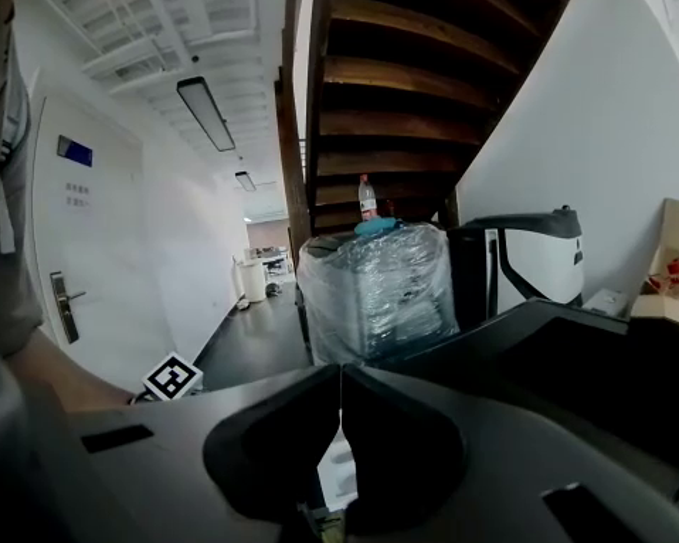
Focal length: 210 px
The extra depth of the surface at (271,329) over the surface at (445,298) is 1.89m.
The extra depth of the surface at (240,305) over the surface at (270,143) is 0.93m.
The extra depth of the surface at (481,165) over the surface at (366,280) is 0.70m.
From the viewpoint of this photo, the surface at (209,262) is 2.75m away.
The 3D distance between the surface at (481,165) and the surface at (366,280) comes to 1.51m.
